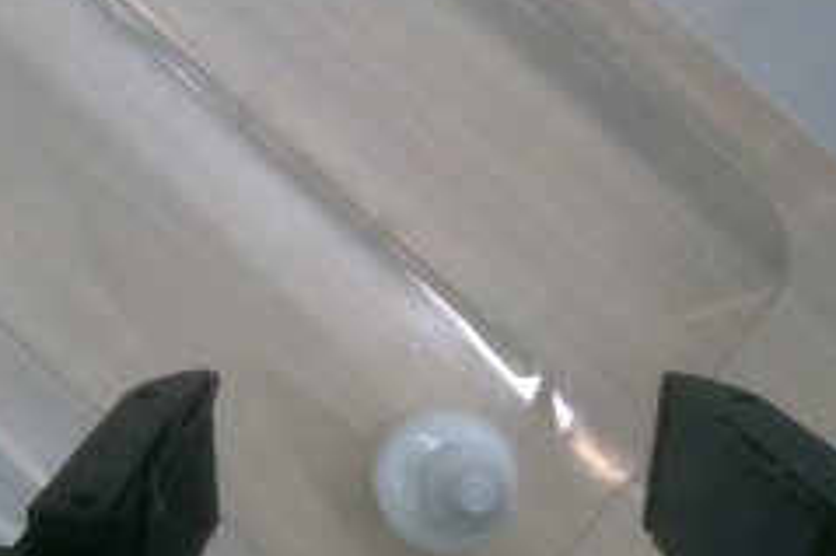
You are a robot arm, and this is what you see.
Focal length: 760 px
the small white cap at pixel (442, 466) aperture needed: 4.0cm
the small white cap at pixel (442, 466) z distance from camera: 21.6cm
